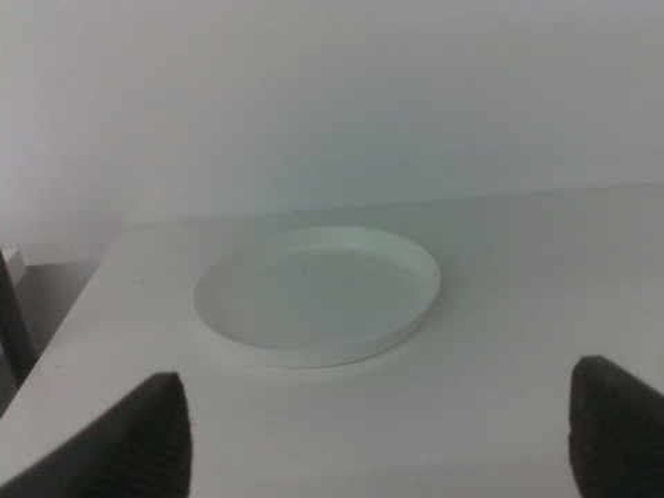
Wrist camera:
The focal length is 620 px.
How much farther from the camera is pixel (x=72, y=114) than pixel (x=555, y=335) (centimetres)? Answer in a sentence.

The depth of pixel (x=72, y=114) exceeds that of pixel (x=555, y=335) by 19 cm.

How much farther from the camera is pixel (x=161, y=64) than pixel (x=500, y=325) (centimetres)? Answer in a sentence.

The depth of pixel (x=161, y=64) exceeds that of pixel (x=500, y=325) by 15 cm.

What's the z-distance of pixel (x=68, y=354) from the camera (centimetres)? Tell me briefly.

The picture puts pixel (x=68, y=354) at a depth of 45 cm.

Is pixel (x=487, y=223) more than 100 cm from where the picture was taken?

no

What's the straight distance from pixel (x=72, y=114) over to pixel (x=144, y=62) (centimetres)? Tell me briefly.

The distance separating pixel (x=72, y=114) and pixel (x=144, y=62) is roughly 9 cm.

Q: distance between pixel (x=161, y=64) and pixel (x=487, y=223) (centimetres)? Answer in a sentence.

Pixel (x=487, y=223) lies at a distance from pixel (x=161, y=64) of about 33 cm.

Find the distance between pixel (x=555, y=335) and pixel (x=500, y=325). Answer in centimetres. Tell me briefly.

Between pixel (x=555, y=335) and pixel (x=500, y=325), the distance is 4 cm.

